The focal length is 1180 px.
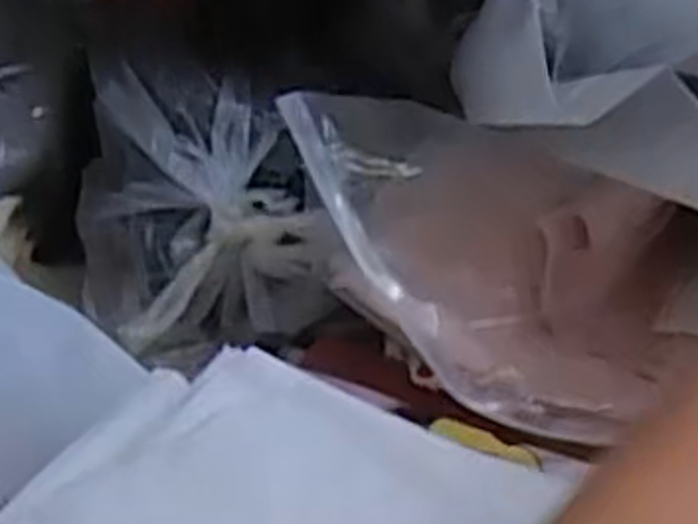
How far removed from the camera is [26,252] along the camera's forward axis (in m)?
0.663

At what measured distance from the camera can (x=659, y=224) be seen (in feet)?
1.798

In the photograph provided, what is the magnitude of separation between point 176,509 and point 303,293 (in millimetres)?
210

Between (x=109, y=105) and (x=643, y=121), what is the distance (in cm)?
26.3

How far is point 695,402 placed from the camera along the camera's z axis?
297 millimetres

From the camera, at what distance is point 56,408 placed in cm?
51.5

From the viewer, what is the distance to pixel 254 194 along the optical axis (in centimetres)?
57.8

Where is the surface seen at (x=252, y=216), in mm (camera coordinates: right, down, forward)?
(-48, -22, 572)

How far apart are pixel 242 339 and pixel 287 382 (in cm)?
13.8

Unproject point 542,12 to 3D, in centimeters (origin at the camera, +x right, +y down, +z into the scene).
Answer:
(7.4, -9.6, 46.8)

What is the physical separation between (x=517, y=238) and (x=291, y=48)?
0.164 meters

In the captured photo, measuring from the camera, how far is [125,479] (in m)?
0.382

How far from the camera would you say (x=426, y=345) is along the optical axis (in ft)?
1.703

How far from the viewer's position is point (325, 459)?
406mm

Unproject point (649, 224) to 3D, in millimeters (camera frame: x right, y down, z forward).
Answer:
(136, -16, 548)

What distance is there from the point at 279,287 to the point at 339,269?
3.8cm

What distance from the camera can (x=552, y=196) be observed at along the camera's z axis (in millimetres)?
552

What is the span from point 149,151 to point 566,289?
0.697 ft
